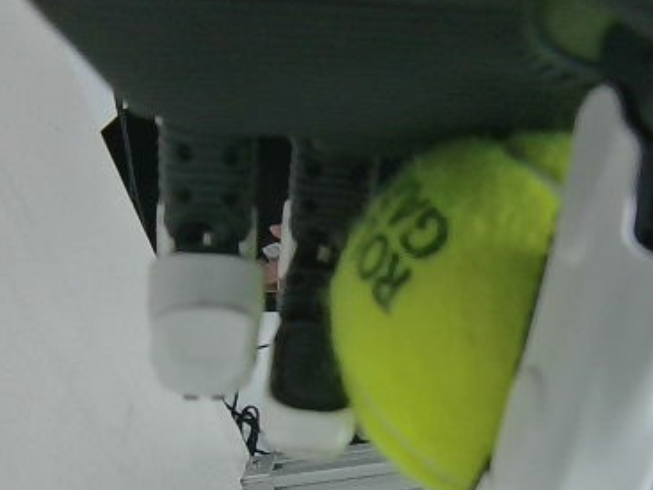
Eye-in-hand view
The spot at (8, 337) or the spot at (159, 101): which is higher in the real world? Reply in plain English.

The one that's higher is the spot at (159, 101).

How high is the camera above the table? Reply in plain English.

The camera is 28.3 centimetres above the table.

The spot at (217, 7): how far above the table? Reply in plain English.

Relative to the table, the height of the spot at (217, 7) is 25.4 centimetres.

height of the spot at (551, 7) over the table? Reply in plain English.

Relative to the table, the height of the spot at (551, 7) is 28.5 centimetres.

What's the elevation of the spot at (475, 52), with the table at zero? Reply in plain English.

Measured up from the table, the spot at (475, 52) is at 27.7 centimetres.

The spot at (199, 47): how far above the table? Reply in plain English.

Measured up from the table, the spot at (199, 47) is at 25.0 centimetres.

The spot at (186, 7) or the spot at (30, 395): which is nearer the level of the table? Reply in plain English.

The one that's lower is the spot at (30, 395).

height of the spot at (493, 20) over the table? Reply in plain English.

The spot at (493, 20) is 27.9 centimetres above the table.

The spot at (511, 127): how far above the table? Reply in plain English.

Measured up from the table, the spot at (511, 127) is at 27.8 centimetres.

